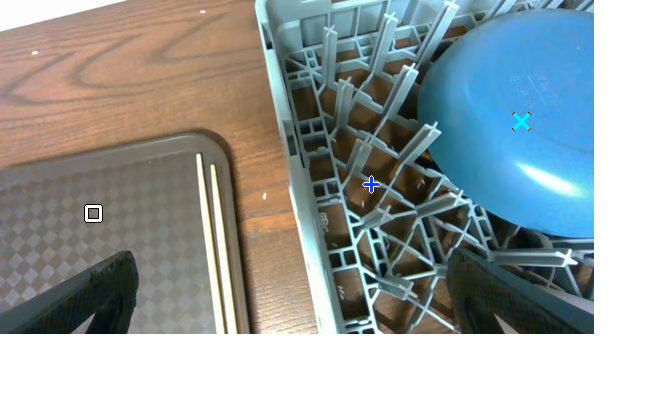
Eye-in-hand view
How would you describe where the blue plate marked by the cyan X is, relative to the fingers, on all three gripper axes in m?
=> Right: 0.159 m, then up: 0.012 m, then forward: 0.133 m
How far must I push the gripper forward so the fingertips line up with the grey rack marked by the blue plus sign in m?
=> 0.198 m
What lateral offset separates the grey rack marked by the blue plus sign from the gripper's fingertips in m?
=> Right: 0.077 m
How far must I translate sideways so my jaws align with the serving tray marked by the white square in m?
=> Left: 0.216 m
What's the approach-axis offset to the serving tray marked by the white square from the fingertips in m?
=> 0.195 m
